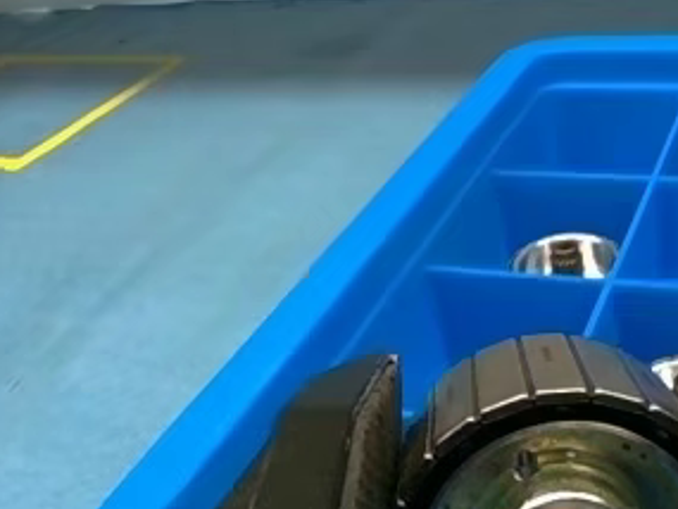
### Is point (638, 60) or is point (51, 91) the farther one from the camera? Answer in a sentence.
When point (638, 60) and point (51, 91) are compared by camera distance, the farther is point (51, 91).

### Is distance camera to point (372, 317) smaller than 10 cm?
no

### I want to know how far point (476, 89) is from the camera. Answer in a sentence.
Seen from the camera, point (476, 89) lies at a depth of 28.7 cm.

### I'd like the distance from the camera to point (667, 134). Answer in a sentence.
Looking through the camera, point (667, 134) is about 28.3 cm away.

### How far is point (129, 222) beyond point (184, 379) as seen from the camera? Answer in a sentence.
Depth-wise, point (129, 222) exceeds point (184, 379) by 10.4 cm.

